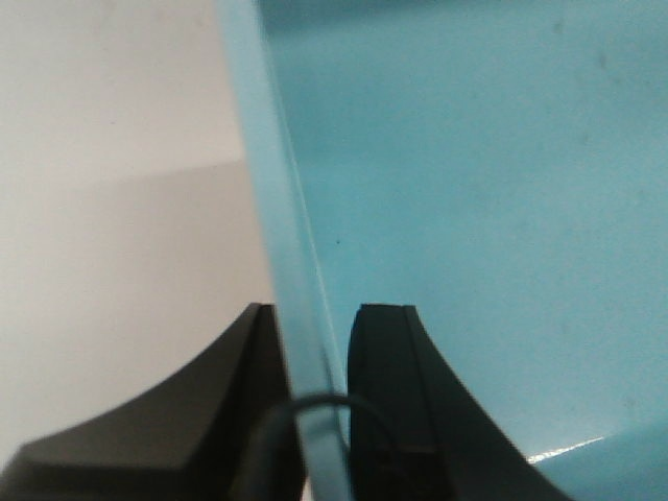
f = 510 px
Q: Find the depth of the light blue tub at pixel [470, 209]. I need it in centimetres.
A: 19.3 centimetres.
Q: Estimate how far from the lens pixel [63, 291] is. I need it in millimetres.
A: 253 millimetres.
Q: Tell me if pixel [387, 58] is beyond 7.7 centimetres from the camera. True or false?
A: True.
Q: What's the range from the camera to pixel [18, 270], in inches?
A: 9.5 inches.
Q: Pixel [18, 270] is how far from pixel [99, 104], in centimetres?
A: 8.9 centimetres.
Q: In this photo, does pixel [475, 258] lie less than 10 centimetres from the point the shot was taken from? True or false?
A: False.
